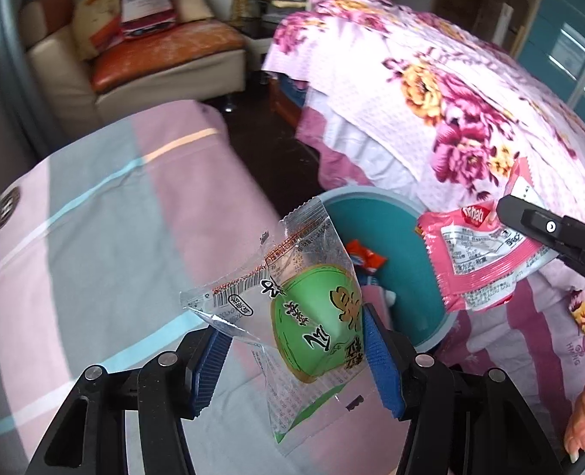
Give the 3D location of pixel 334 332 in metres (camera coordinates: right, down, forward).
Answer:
(0.016, 0.036, 0.095)

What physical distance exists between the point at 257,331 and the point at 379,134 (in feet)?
1.56

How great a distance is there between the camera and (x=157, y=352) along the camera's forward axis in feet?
0.57

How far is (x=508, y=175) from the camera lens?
0.28 meters

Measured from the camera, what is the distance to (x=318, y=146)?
2.239 feet

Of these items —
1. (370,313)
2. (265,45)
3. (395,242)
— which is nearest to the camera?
(370,313)

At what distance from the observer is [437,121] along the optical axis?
34.5 cm

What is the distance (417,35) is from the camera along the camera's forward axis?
425 mm

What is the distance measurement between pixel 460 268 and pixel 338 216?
0.26 m

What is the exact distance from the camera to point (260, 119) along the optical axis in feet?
3.83

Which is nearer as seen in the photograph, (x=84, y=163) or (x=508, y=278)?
(x=508, y=278)

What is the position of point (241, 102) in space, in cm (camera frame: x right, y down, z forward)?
(-26.5, -70.5, 122.7)

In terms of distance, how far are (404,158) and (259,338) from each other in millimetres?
453

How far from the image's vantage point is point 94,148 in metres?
0.29

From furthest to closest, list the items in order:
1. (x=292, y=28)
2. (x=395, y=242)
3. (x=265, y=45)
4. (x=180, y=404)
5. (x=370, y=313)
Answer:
(x=265, y=45), (x=292, y=28), (x=395, y=242), (x=370, y=313), (x=180, y=404)

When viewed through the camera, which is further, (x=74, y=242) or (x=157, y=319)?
(x=74, y=242)

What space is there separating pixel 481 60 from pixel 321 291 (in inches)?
34.82

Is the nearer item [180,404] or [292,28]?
[180,404]

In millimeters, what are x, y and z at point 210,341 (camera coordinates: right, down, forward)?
(-29, 37, 86)

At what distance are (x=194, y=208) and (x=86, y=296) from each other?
14.2cm

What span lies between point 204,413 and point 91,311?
0.14m

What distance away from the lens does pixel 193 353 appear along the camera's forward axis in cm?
7.9

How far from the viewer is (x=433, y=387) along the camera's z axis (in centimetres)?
6.0
